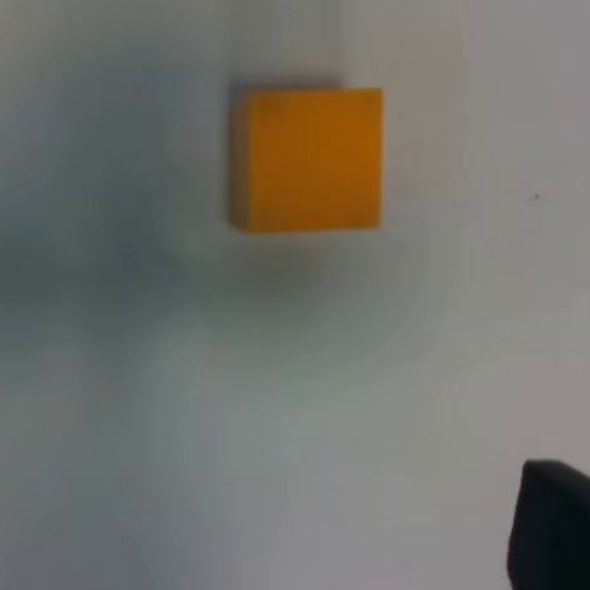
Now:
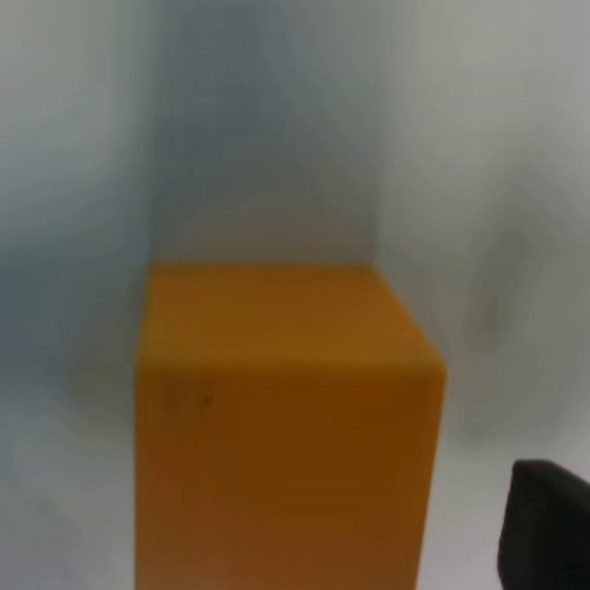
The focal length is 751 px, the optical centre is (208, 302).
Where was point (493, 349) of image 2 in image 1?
[411, 163]
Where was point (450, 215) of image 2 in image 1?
[374, 81]
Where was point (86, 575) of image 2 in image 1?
[178, 343]
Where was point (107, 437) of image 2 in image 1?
[188, 241]
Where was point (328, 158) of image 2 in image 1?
[303, 52]
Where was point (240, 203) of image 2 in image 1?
[257, 82]
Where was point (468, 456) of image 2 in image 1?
[407, 235]
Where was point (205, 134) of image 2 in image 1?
[235, 43]
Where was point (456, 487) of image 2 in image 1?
[403, 258]
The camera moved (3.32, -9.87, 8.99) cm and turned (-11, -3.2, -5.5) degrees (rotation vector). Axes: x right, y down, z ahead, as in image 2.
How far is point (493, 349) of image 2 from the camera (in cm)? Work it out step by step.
Same point in image 1: (411, 163)
Lens distortion: small
Without the rotation = (411, 163) rotated by (11, 3.2, 5.5) degrees = (490, 27)
Disparity in y = 27 - 349 = -322 px
Pixels from centre = 27 - 302 = -275 px
Depth = (focal length * move down - pixels from centre * move ahead) / disparity = (751 * (-9.87) - (-275) * 8.99) / (-322) = (-7412.37 - (-2472.25)) / (-322) = -4940.12 / (-322) = 15.3 cm
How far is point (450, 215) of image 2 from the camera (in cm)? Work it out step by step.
Same point in image 1: (374, 81)
Lens distortion: small
Without the rotation = (374, 81) rotated by (11, 3.2, 5.5) degrees = (464, -71)
Disparity in y = -71 - 215 = -286 px
Pixels from centre = -71 - 302 = -373 px
Depth = (focal length * move down - pixels from centre * move ahead) / disparity = (751 * (-9.87) - (-373) * 8.99) / (-286) = (-7412.37 - (-3353.27)) / (-286) = -4059.1 / (-286) = 14.2 cm
